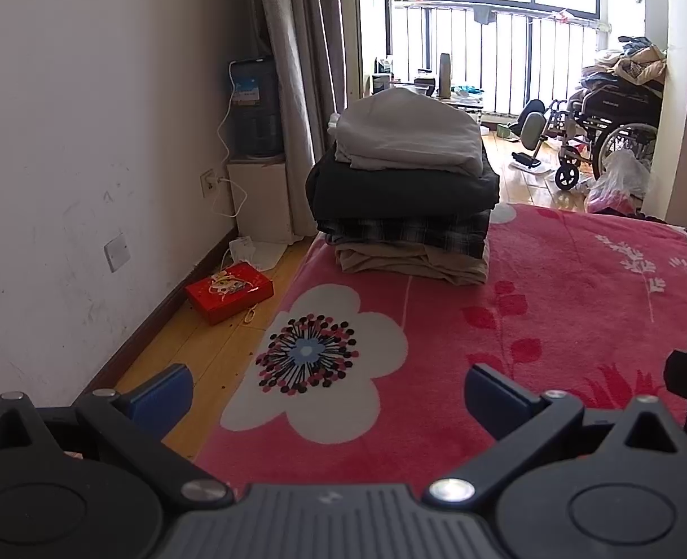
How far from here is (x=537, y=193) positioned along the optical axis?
7.084 ft

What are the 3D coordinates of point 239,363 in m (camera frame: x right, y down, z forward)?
(-0.300, 0.245, 1.182)

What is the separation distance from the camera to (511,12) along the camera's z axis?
105.69 inches

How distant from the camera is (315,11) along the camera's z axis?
1399 mm

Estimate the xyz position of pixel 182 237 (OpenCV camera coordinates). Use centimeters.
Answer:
(-54.6, -14.1, 135.8)

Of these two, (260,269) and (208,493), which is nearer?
(208,493)

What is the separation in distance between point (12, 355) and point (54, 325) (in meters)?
0.150

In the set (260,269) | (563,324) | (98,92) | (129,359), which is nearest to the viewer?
(563,324)

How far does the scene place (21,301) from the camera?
0.745 meters

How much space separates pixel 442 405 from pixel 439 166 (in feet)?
1.083

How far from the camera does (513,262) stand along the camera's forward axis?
65.4cm

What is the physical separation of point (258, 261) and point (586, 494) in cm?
159.6

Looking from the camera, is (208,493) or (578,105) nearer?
(208,493)

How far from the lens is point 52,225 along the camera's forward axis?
2.699 feet

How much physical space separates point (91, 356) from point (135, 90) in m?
0.760

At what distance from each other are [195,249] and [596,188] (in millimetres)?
1881

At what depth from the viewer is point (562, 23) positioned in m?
2.579

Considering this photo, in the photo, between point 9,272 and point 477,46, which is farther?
point 477,46

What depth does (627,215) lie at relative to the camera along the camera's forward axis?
1679 millimetres

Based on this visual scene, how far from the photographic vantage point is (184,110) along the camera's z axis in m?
1.257

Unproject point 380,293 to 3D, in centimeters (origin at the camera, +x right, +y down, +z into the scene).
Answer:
(5.2, 1.9, 59.4)

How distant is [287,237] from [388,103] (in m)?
1.113

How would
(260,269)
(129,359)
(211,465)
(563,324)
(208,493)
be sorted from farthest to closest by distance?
(260,269), (129,359), (563,324), (211,465), (208,493)
